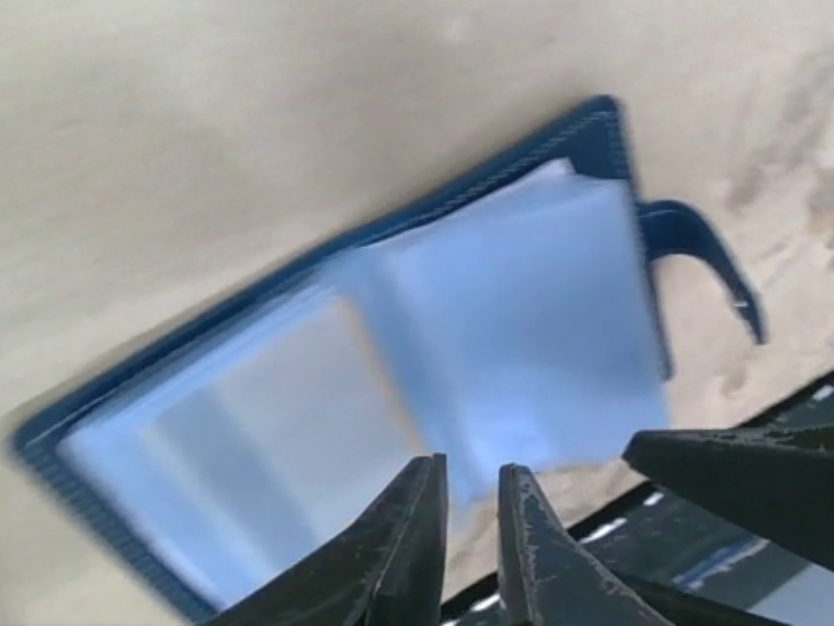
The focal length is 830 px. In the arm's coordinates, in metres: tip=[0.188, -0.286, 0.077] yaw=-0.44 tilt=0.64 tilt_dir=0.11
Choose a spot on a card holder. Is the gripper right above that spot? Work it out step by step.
Card holder: pixel (397, 316)
Spot straight below the gripper: (339, 335)
Offset right in the image: about 0.015 m
Offset up in the image: about 0.001 m
Image right, in the arm's axes = (cos(yaw), sin(yaw)) = (cos(-0.44), sin(-0.44)) = (0.905, -0.426)
Image up, in the arm's axes = (-sin(yaw), cos(yaw)) = (0.426, 0.905)
Move = offset right * image right + offset up * image up = 0.015 * (0.905, -0.426) + 0.001 * (0.426, 0.905) = (0.014, -0.005) m
Goal = tip + move = (0.188, -0.286) + (0.014, -0.005) = (0.202, -0.291) m
Distance to move = sqrt(0.014^2 + (-0.005)^2) = 0.015 m
Lined up (within 0.02 m)? 0.015 < 0.02, so yes
